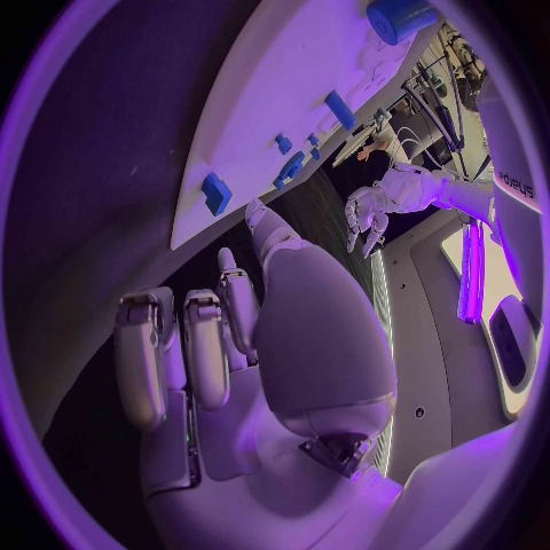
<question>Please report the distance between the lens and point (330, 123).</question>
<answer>Its depth is about 19.9 cm.</answer>
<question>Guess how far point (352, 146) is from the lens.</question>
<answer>122.2 cm, roughly.</answer>
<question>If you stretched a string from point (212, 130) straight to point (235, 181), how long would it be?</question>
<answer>I'd say 9.7 cm.</answer>
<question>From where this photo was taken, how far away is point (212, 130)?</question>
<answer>Roughly 7.8 cm.</answer>
